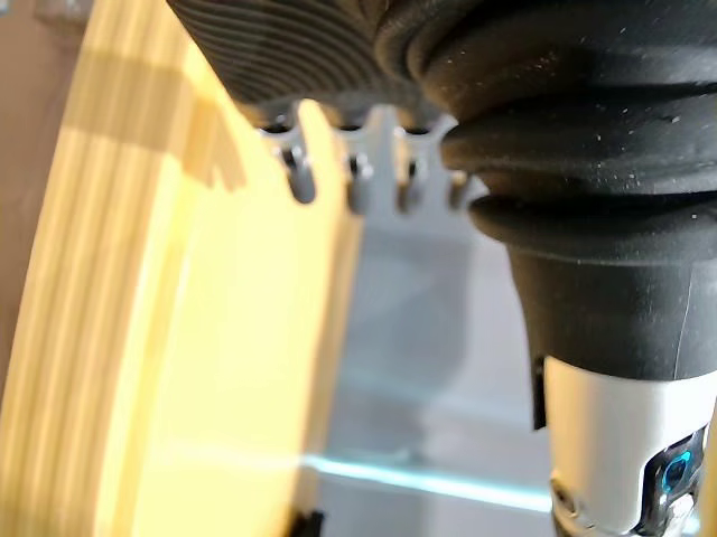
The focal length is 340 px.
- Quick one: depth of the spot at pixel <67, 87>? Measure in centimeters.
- 29.8 cm.
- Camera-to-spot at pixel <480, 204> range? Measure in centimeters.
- 7.0 cm.
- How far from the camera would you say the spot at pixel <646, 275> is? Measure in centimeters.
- 6.1 cm.
